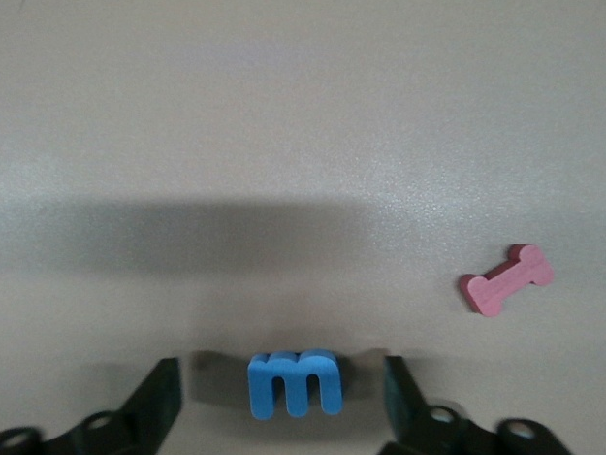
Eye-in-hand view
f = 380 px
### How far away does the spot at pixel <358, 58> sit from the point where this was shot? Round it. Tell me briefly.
Around 15 centimetres.

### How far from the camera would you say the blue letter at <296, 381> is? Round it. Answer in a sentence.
The blue letter at <296, 381> sits about 15 centimetres away.

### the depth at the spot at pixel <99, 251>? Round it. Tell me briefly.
Estimated at 16 centimetres.

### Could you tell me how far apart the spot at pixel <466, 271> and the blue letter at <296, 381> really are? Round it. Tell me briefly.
Around 8 centimetres, point to point.

